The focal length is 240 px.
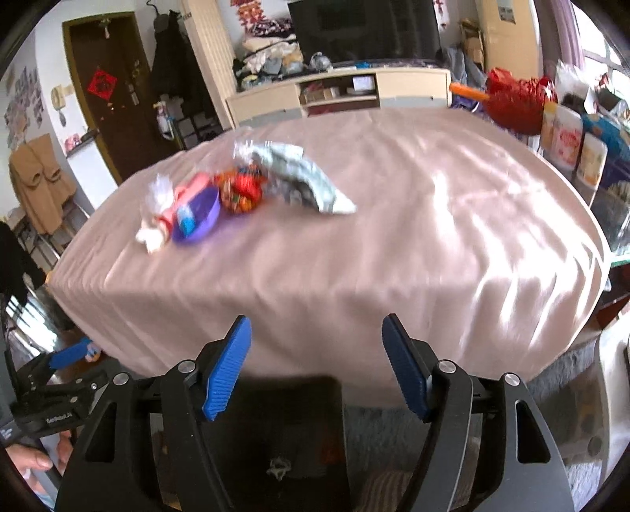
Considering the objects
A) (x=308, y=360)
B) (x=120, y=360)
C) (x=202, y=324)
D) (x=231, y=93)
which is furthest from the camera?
(x=231, y=93)

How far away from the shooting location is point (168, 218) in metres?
0.246

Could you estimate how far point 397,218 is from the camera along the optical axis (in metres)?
0.195

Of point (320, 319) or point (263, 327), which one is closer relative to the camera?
point (320, 319)

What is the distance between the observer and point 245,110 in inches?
53.98

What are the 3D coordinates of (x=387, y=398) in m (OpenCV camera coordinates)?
(0.099, 0.188, 0.278)

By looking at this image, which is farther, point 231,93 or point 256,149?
point 231,93

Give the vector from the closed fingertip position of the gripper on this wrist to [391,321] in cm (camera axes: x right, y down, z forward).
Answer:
(3.3, -0.9, -2.7)

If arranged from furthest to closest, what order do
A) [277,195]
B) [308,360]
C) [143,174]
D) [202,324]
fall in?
[143,174] > [277,195] > [308,360] > [202,324]

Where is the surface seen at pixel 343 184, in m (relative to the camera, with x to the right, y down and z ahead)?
(0.031, -0.081, 0.253)

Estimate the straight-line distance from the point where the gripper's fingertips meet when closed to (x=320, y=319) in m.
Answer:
0.047

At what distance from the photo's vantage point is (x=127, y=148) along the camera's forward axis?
1.599 m

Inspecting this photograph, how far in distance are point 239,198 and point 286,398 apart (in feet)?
0.767

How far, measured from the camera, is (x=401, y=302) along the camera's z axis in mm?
156

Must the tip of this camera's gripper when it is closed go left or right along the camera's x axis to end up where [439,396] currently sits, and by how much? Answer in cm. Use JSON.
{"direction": "right", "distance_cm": 3.9}

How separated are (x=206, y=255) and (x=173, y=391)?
0.173 m

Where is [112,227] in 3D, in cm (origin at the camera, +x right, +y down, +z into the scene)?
(-39.8, -6.2, 35.2)

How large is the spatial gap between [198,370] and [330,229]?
0.156 m

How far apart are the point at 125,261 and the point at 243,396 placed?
0.232m

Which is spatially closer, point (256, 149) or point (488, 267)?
point (488, 267)

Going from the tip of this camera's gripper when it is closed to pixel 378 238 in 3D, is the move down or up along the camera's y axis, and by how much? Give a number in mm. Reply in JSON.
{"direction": "up", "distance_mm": 52}

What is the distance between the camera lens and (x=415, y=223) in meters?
0.186

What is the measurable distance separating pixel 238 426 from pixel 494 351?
0.979 ft

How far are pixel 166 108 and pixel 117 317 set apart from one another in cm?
229.7

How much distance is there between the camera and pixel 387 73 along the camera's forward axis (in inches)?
42.74

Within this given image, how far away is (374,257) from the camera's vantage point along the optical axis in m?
0.171

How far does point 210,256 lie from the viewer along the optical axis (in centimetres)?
21.4
